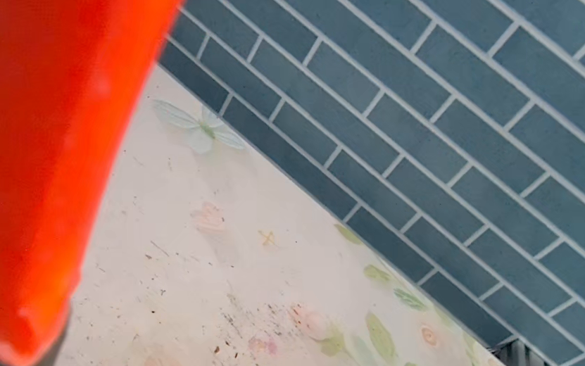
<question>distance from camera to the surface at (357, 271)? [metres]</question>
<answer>0.522 metres.</answer>
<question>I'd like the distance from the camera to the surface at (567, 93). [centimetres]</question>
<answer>50.9 centimetres.</answer>
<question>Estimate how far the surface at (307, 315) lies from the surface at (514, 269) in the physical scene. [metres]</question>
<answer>0.300 metres.</answer>
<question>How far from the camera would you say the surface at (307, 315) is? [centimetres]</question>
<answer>42.6 centimetres.</answer>
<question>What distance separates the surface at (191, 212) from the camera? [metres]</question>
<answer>0.428 metres.</answer>
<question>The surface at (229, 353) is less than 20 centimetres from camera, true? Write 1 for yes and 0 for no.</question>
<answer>0</answer>
